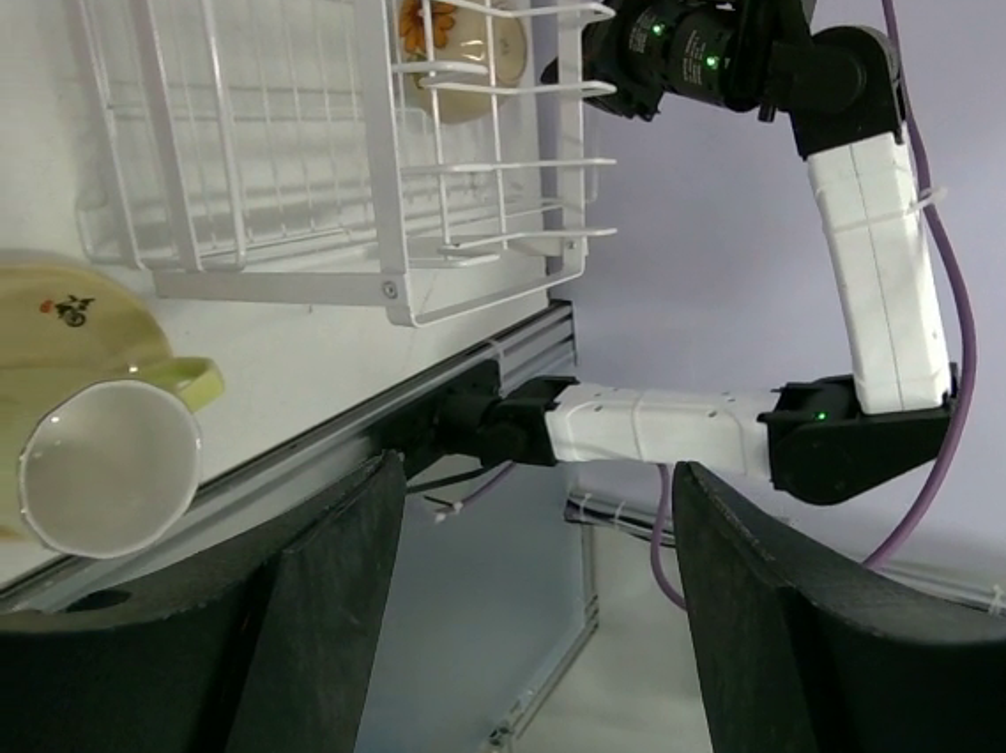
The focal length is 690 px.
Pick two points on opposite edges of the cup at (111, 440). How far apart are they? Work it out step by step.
Real size ≈ 8.5 cm
Edges: (111, 373), (111, 555)
Apparent size = 555 - 373 = 182 px
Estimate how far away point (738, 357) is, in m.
0.856
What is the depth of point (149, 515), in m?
0.342
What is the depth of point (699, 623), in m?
0.123
